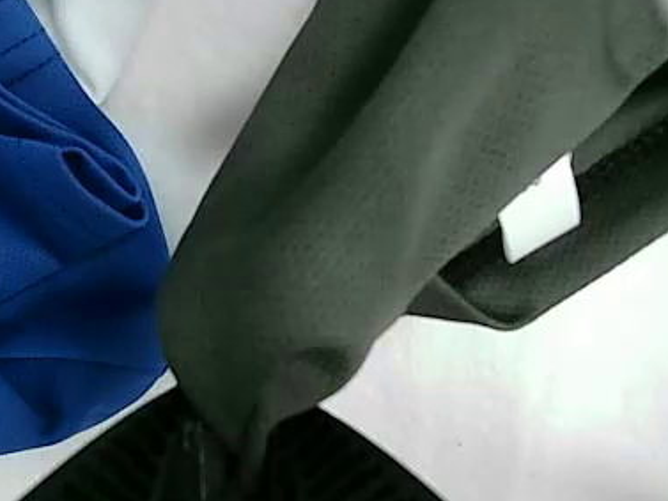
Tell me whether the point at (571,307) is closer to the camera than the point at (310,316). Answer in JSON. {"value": false}
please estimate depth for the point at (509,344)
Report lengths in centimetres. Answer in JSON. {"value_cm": 19.4}
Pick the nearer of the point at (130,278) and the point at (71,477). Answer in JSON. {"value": "point at (71,477)"}
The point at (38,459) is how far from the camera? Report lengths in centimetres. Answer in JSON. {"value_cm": 21.8}
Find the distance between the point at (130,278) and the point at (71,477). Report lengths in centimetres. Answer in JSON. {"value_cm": 9.7}
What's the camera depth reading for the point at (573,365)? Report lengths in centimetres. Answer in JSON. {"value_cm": 19.4}
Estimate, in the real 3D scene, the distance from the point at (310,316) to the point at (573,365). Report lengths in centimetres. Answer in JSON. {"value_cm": 9.9}
